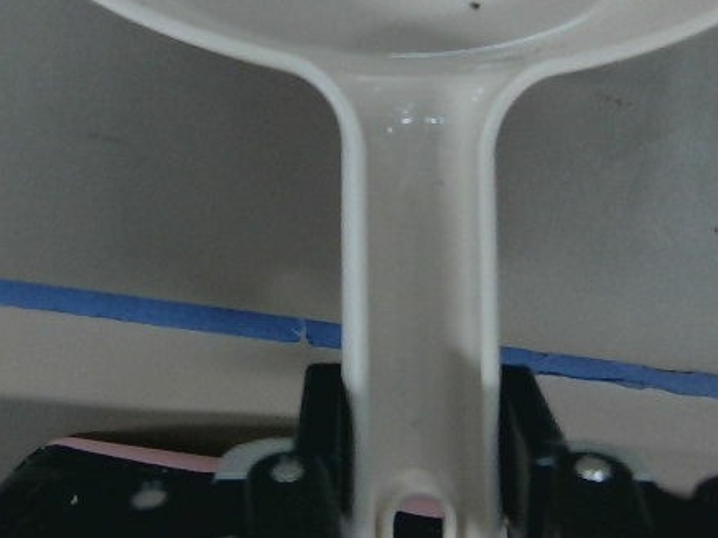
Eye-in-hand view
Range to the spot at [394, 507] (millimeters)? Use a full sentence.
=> Relative to the camera, the spot at [394, 507] sits at a depth of 144 mm.
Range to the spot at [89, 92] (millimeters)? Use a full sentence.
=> Relative to the camera, the spot at [89, 92] sits at a depth of 251 mm.
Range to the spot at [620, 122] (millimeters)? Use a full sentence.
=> Relative to the camera, the spot at [620, 122] sits at a depth of 257 mm.
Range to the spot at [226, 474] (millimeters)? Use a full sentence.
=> Relative to the camera, the spot at [226, 474] sits at a depth of 111 mm.
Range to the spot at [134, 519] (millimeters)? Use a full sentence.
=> Relative to the camera, the spot at [134, 519] sits at a depth of 102 mm.
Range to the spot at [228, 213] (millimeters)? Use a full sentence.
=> Relative to the camera, the spot at [228, 213] sits at a depth of 260 mm.
